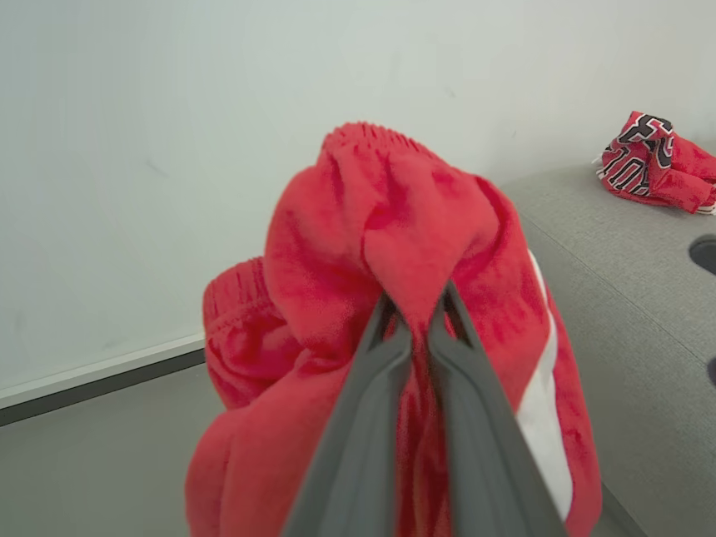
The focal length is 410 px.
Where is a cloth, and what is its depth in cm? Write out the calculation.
Pixel: (655, 169)
Edges: (651, 204), (693, 143)
Apparent size = √((693 - 651)² + (204 - 143)²) = 74 px
Actual size ≈ 10.2 cm
Depth = focal length × actual size / apparent size = 410 × 10.2 / 74 = 56.5 cm
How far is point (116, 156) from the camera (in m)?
0.470
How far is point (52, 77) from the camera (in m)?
0.397
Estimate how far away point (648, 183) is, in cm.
57.2
